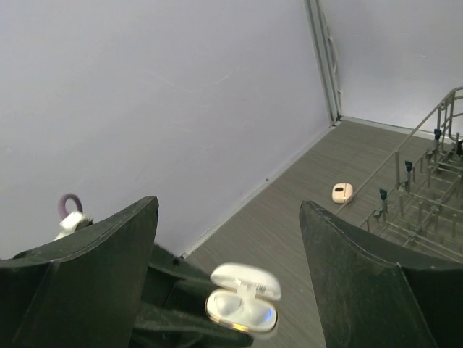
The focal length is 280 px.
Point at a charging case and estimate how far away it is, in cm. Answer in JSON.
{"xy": [240, 306], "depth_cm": 19.2}
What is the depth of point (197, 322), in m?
0.208
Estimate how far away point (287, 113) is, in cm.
81.8
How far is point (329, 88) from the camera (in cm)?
85.7
